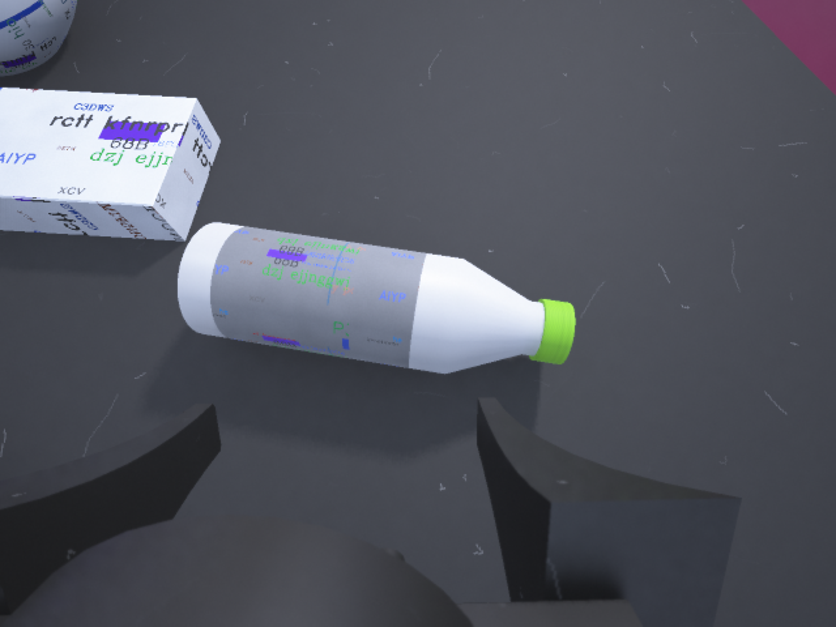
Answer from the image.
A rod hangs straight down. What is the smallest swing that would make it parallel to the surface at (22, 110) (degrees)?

90°.

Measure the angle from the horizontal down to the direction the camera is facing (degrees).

67°.

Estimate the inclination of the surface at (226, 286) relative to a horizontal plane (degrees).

29°.

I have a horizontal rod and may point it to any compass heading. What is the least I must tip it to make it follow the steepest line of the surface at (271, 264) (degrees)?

3°.

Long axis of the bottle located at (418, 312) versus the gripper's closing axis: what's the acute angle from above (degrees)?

11°.

